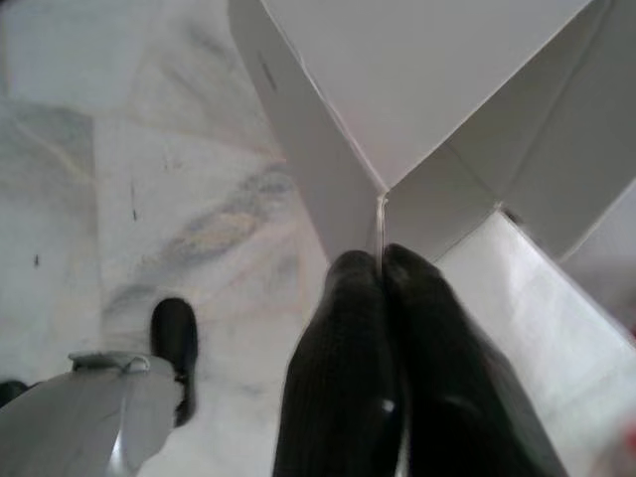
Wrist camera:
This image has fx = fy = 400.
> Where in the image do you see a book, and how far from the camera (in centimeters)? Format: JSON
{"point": null, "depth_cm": null}
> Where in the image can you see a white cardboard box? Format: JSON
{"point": [438, 109]}
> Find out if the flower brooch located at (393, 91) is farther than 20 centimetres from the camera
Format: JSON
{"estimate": null}
